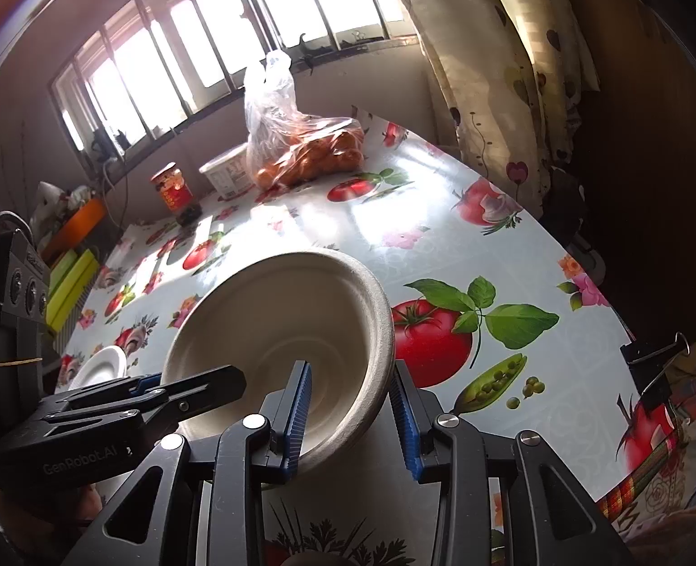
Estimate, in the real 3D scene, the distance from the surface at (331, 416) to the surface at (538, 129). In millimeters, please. Around 564 millimeters, point to point.
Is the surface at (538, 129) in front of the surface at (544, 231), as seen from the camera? No.
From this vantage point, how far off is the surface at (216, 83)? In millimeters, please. That's 574 millimeters.
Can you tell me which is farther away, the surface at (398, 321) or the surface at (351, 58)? I'd go with the surface at (351, 58).
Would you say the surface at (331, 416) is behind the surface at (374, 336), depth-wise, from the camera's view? Yes.
